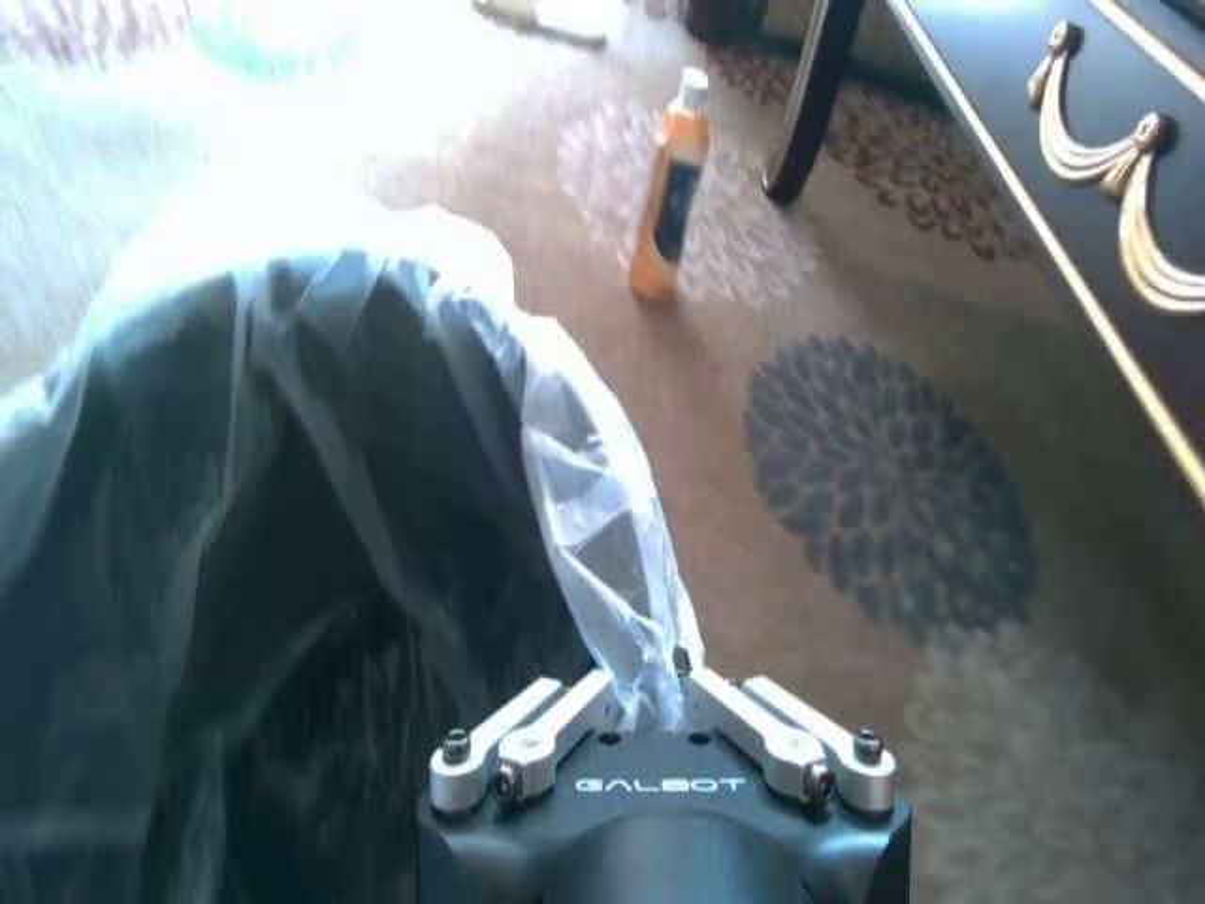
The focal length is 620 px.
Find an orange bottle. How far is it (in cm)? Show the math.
Location: (663, 185)
Endpoints: (650, 180), (696, 191)
Size in pixels = √((696 - 650)² + (191 - 180)²) = 47 px
Physical size ≈ 5.5 cm
Depth = focal length × physical size / size in pixels = 620 × 5.5 / 47 = 72.6 cm
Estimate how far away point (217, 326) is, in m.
0.188
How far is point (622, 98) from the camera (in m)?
1.120
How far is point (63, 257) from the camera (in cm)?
64.4
